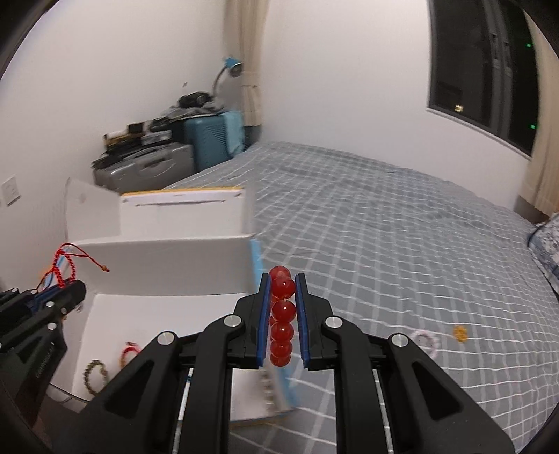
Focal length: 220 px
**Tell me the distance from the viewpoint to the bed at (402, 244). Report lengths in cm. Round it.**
It's 55 cm away.

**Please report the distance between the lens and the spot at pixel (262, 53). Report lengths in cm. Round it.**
I'd say 100 cm.

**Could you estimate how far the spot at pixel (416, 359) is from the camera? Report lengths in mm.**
I'd say 53 mm.

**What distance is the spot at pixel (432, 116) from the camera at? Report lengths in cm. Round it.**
82 cm or so.

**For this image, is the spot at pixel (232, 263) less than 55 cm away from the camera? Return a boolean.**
True

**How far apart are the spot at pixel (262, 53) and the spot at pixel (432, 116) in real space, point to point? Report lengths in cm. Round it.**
I'd say 105 cm.

